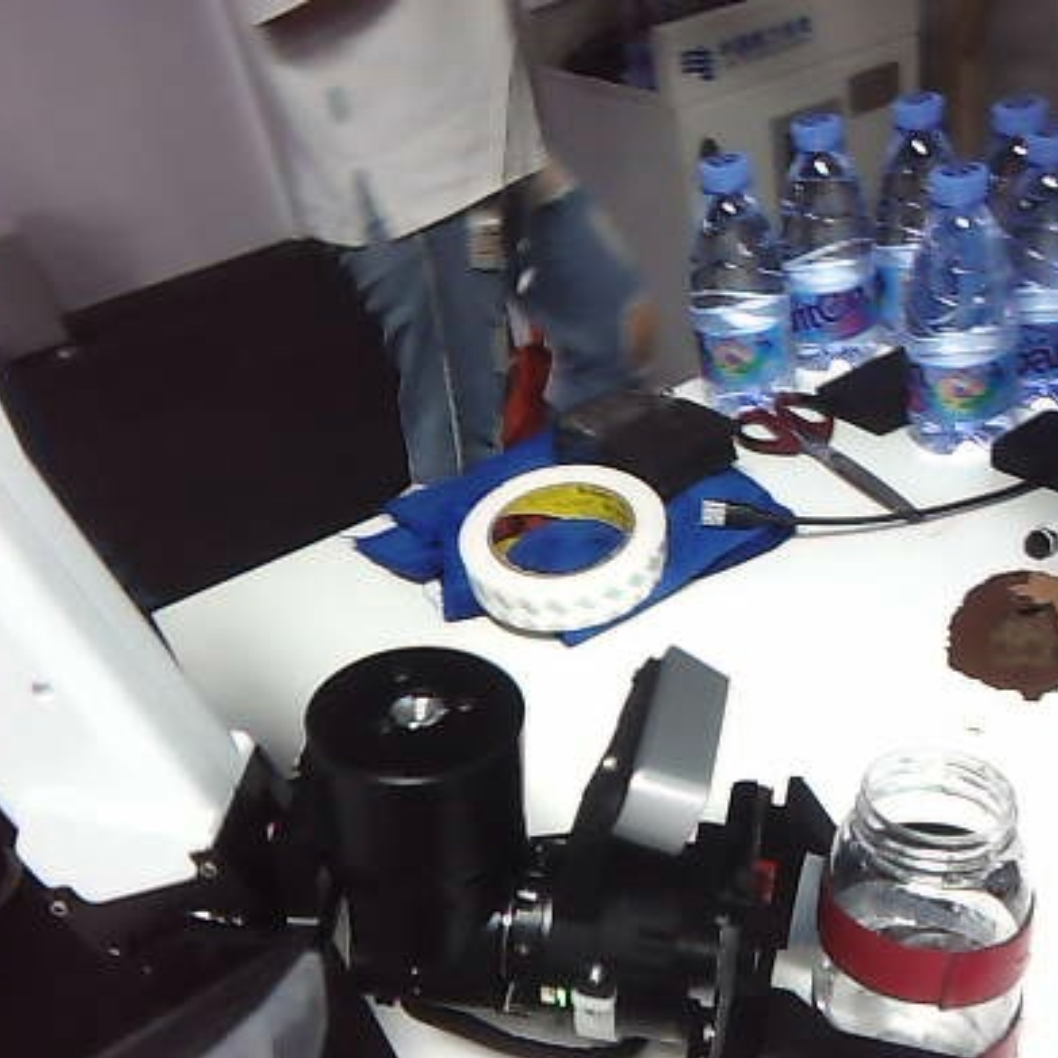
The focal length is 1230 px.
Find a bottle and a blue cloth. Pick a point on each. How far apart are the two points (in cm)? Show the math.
Bottle: pixel (742, 309), depth ≈ 81.5 cm
Blue cloth: pixel (418, 547), depth ≈ 76.0 cm
Gap in the image plane ≈ 26.0 cm
Depth gap = 81.5 - 76.0 = 5.5 cm
Distance = √(gap in the image plane² + depth gap²) = √(26.0² + 5.5²) = 26.6 cm
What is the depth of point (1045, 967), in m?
0.468
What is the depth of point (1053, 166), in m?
0.747
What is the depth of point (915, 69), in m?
2.250
